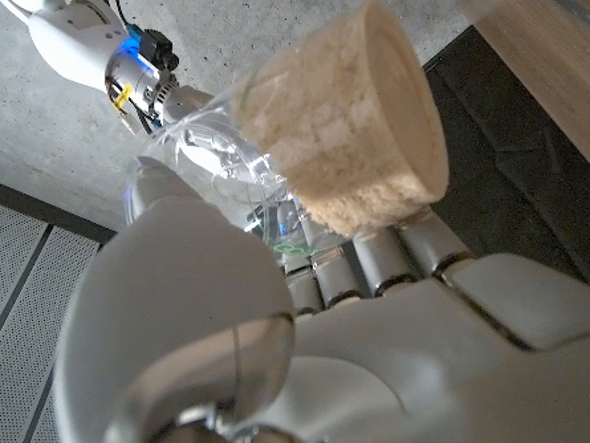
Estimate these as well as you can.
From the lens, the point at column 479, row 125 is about 63.5 cm away.
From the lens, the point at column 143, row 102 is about 35.4 cm away.
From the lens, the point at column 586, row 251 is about 41.9 cm away.
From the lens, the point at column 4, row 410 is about 93.8 cm away.
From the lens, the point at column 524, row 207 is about 50.3 cm away.
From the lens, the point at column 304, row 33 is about 82.4 cm away.
